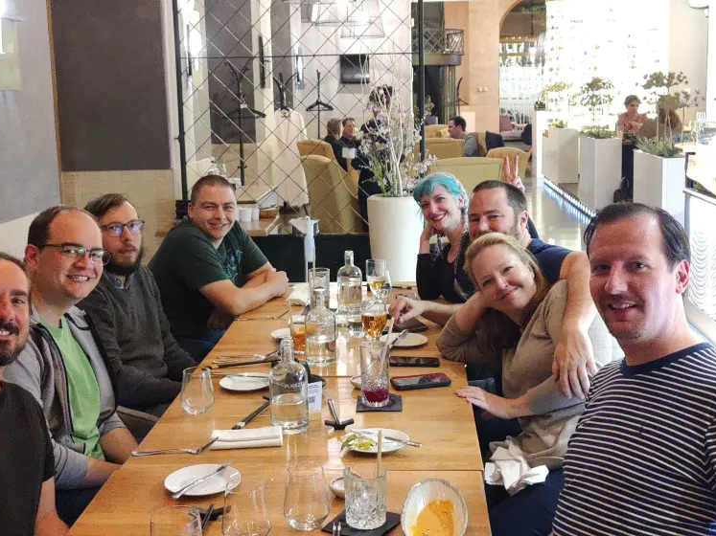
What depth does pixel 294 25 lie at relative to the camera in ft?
36.1

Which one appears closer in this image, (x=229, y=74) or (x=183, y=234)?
(x=183, y=234)

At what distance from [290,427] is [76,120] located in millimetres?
4355

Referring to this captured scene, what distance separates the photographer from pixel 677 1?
15.5 metres

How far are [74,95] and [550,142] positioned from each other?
1079 centimetres

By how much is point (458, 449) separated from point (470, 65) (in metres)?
21.2

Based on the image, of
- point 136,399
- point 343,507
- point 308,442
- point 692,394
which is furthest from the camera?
point 136,399

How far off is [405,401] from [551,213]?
979 cm

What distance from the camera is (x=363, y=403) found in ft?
7.70

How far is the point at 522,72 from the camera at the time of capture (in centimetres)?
2383

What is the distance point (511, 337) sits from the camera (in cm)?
285

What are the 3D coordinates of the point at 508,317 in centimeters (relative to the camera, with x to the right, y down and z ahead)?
(49, 16, 285)

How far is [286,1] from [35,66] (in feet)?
14.4

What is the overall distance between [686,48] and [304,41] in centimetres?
777

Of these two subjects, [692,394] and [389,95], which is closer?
[692,394]

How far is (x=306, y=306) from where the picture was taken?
11.7 feet

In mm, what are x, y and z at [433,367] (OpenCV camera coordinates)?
(240, 315, 2791)

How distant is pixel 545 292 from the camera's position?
106 inches

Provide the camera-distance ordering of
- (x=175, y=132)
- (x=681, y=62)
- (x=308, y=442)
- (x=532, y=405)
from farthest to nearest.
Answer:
1. (x=681, y=62)
2. (x=175, y=132)
3. (x=532, y=405)
4. (x=308, y=442)

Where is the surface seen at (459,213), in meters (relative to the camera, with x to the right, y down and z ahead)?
(0.45, -0.24, 3.87)

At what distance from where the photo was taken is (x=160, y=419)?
2.31 metres

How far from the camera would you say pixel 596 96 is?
46.7 feet
